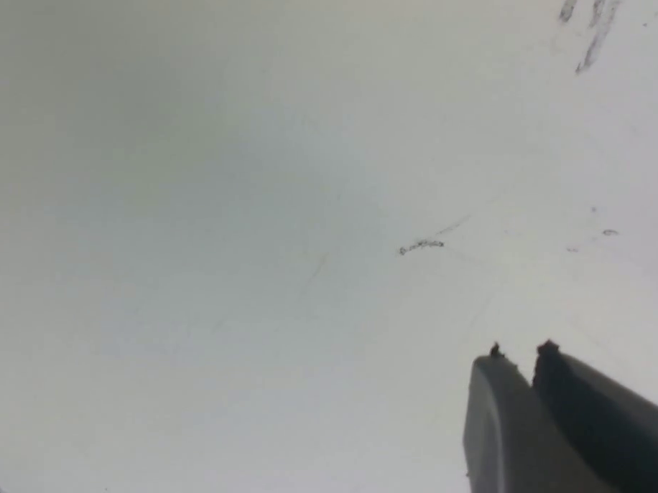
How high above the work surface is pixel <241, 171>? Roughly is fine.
about 0 inches
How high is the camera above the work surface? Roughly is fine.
about 10 inches
